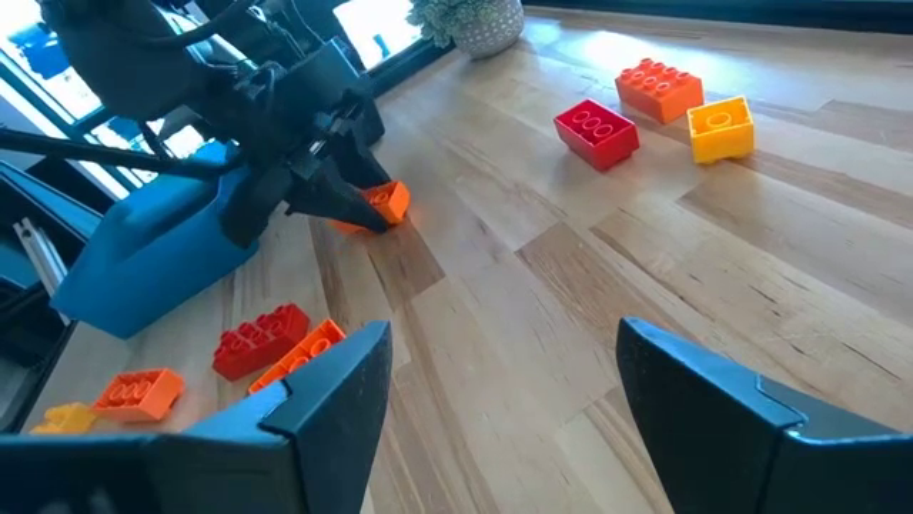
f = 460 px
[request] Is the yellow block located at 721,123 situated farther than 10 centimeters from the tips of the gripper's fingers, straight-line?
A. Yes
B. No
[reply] A. Yes
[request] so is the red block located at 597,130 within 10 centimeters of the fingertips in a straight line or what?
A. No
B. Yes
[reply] A. No
